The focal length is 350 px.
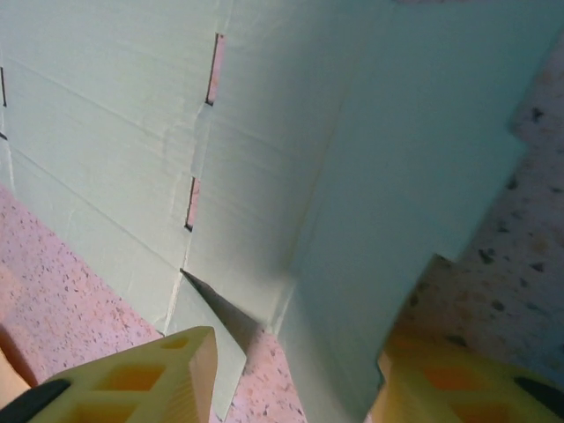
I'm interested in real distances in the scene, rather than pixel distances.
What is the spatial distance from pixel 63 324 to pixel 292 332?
0.185 m

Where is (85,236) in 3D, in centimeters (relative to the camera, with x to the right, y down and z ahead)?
(-9.9, 1.1, 17.2)

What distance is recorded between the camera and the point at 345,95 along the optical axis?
81 mm

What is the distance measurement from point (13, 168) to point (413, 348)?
0.761 feet

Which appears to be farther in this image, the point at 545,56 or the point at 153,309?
the point at 153,309

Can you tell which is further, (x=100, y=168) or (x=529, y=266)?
(x=100, y=168)

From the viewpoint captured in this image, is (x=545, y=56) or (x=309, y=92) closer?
(x=545, y=56)

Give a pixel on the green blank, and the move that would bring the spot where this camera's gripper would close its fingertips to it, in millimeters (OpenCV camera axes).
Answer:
(115,115), offset (-67, -74, 42)

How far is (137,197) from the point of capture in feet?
0.458

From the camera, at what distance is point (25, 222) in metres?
0.211

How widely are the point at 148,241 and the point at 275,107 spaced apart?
83 millimetres

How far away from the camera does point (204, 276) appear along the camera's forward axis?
128mm

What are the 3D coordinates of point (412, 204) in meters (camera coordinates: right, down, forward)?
(0.028, -0.002, 0.076)

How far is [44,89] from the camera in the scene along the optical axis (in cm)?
15.9

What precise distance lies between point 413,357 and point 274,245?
0.160 ft

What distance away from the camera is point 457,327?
0.081 metres

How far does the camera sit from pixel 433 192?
0.073 m

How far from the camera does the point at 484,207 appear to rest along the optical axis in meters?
0.070
